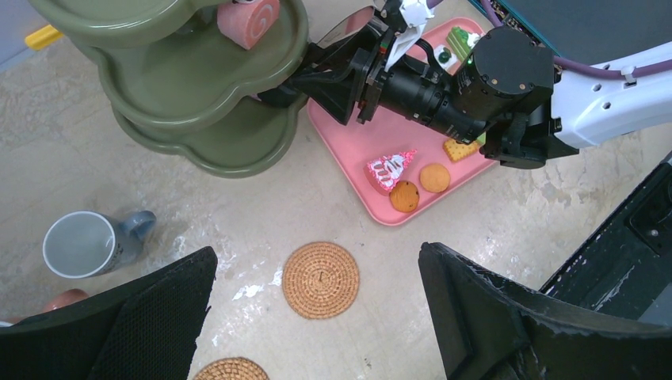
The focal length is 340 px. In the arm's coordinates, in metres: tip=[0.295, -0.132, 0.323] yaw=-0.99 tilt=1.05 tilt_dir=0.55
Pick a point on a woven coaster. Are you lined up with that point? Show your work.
Woven coaster: at (320, 272)
Where the gripper would land, going straight down: (317, 263)
Gap right in the image: about 0.005 m
Gap up in the image: about -0.011 m
Image right, in the arm's axes = (cos(yaw), sin(yaw)) = (cos(-0.99), sin(-0.99)) = (0.549, -0.836)
Image up, in the arm's axes = (-sin(yaw), cos(yaw)) = (0.836, 0.549)
Move = gap right * image right + gap up * image up = 0.005 * (0.549, -0.836) + (-0.011) * (0.836, 0.549) = (-0.006, -0.010) m
Target = tip + move = (0.295, -0.132) + (-0.006, -0.010) = (0.289, -0.142) m
Length of the move = sqrt((-0.006)^2 + (-0.010)^2) = 0.012 m
Lined up (within 0.02 m)? 0.012 < 0.02, so yes
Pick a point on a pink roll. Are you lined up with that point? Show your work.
Pink roll: at (246, 19)
Where the gripper would land, going straight down: (317, 263)
Gap right in the image: about -0.073 m
Gap up in the image: about 0.222 m
Image right, in the arm's axes = (cos(yaw), sin(yaw)) = (cos(-0.99), sin(-0.99)) = (0.549, -0.836)
Image up, in the arm's axes = (-sin(yaw), cos(yaw)) = (0.836, 0.549)
Move = gap right * image right + gap up * image up = -0.073 * (0.549, -0.836) + 0.222 * (0.836, 0.549) = (0.146, 0.183) m
Target = tip + move = (0.295, -0.132) + (0.146, 0.183) = (0.441, 0.051) m
Length of the move = sqrt(0.146^2 + 0.183^2) = 0.234 m
Lined up (within 0.02 m)? 0.234 >= 0.02, so no
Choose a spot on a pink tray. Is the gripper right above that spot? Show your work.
Pink tray: at (357, 142)
Where the gripper would land, going straight down: (317, 263)
Gap right in the image: about 0.053 m
Gap up in the image: about 0.168 m
Image right, in the arm's axes = (cos(yaw), sin(yaw)) = (cos(-0.99), sin(-0.99)) = (0.549, -0.836)
Image up, in the arm's axes = (-sin(yaw), cos(yaw)) = (0.836, 0.549)
Move = gap right * image right + gap up * image up = 0.053 * (0.549, -0.836) + 0.168 * (0.836, 0.549) = (0.170, 0.048) m
Target = tip + move = (0.295, -0.132) + (0.170, 0.048) = (0.465, -0.084) m
Length of the move = sqrt(0.170^2 + 0.048^2) = 0.177 m
Lined up (within 0.02 m)? 0.177 >= 0.02, so no
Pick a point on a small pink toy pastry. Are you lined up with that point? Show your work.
Small pink toy pastry: at (386, 168)
Where the gripper would land, going straight down: (317, 263)
Gap right in the image: about 0.085 m
Gap up in the image: about 0.121 m
Image right, in the arm's axes = (cos(yaw), sin(yaw)) = (cos(-0.99), sin(-0.99)) = (0.549, -0.836)
Image up, in the arm's axes = (-sin(yaw), cos(yaw)) = (0.836, 0.549)
Move = gap right * image right + gap up * image up = 0.085 * (0.549, -0.836) + 0.121 * (0.836, 0.549) = (0.148, -0.005) m
Target = tip + move = (0.295, -0.132) + (0.148, -0.005) = (0.443, -0.137) m
Length of the move = sqrt(0.148^2 + (-0.005)^2) = 0.148 m
Lined up (within 0.02 m)? 0.148 >= 0.02, so no
